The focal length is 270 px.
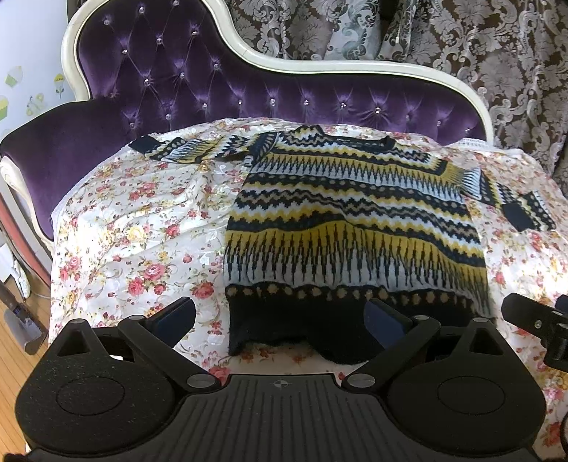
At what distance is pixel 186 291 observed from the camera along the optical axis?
0.898 feet

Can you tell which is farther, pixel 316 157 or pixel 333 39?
pixel 333 39

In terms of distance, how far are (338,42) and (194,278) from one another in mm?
649

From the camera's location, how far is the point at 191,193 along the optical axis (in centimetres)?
39.6

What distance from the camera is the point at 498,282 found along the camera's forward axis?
29.2 centimetres

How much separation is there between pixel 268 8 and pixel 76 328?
761mm

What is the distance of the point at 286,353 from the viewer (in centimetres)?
22.4

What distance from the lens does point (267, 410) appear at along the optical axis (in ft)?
0.164

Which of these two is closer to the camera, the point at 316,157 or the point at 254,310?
the point at 254,310

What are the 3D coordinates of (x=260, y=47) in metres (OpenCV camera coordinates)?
(-0.063, -0.502, 0.618)

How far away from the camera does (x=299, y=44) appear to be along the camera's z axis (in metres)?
0.619

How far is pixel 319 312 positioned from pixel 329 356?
4.4cm

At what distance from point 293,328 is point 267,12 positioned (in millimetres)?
720

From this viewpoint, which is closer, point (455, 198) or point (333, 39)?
point (455, 198)

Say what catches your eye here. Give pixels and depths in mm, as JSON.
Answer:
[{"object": "floral bedsheet", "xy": [138, 232], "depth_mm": 332}]

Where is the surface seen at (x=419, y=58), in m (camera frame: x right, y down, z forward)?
(0.364, -0.466, 0.556)

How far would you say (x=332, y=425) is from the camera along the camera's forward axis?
0.045 metres

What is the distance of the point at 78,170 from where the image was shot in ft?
1.510
